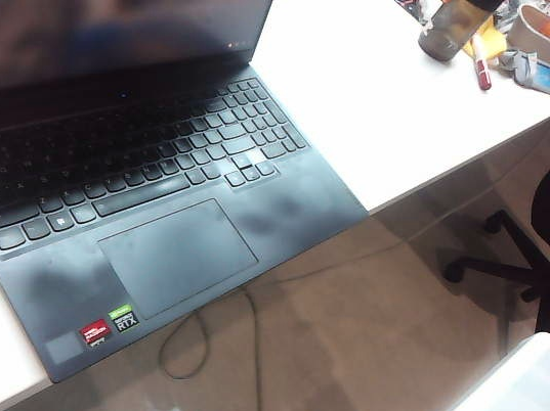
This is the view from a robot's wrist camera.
1. Before I pick it up, is the touchpad wider than 18 centimetres? (yes/no)
no
2. which one closer to camera, the keypad or the stickers?
the stickers
